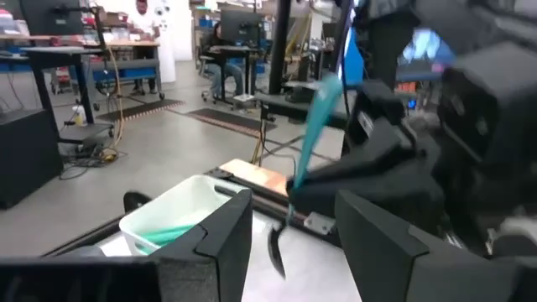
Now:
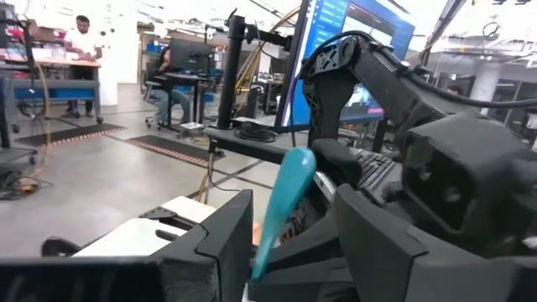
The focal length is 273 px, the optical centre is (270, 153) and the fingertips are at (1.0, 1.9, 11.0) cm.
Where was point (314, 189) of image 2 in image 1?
[356, 127]
